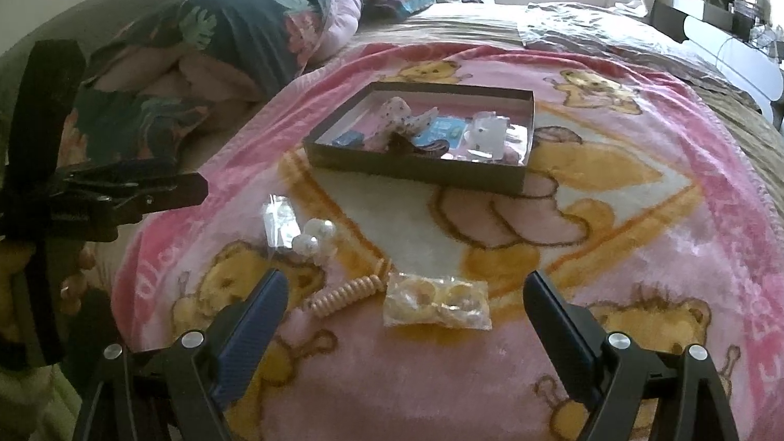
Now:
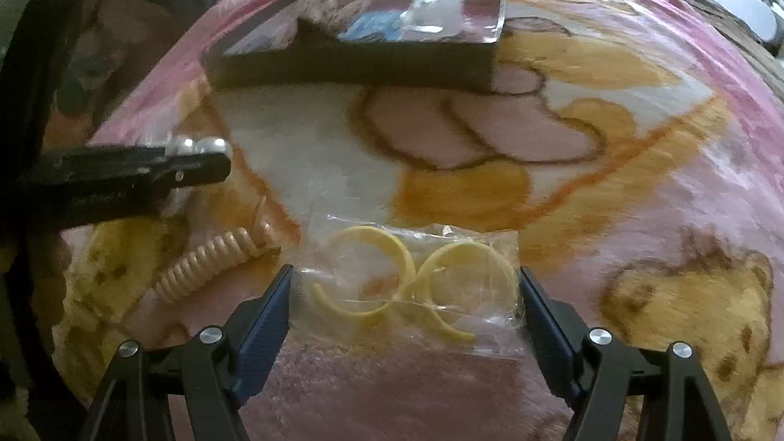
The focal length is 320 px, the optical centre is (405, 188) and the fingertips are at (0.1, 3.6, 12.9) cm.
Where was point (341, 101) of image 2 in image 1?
[422, 196]
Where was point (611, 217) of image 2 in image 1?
[586, 277]
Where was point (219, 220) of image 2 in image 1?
[349, 269]
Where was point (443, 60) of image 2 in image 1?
[491, 175]
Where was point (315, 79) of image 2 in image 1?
[400, 176]
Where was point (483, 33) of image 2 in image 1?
[518, 155]
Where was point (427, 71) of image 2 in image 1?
[480, 181]
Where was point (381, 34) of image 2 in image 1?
[445, 141]
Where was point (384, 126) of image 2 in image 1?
[453, 217]
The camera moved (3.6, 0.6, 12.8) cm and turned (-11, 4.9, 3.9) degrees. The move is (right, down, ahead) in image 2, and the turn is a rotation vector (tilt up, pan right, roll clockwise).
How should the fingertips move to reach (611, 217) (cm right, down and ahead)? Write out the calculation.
Match in image 1: (586, 277)
Lens distortion: too large to triangulate
Estimated depth ~ 14.4 cm
Right of the camera ~ 11.0 cm
Down from the camera ~ 1.5 cm
From the fingertips = (right, down, depth) - fingertips = (11.0, 1.5, 14.4) - (0.1, 3.6, 12.9) = (10.9, -2.1, 1.5) cm
Between the fingers? no
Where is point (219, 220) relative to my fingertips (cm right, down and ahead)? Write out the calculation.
Match in image 1: (349, 269)
Lens distortion: too large to triangulate
Estimated depth ~ 16.8 cm
Right of the camera ~ -11.1 cm
Down from the camera ~ 1.9 cm
From the fingertips = (right, down, depth) - fingertips = (-11.1, 1.9, 16.8) - (0.1, 3.6, 12.9) = (-11.2, -1.7, 3.9) cm
Between the fingers? no
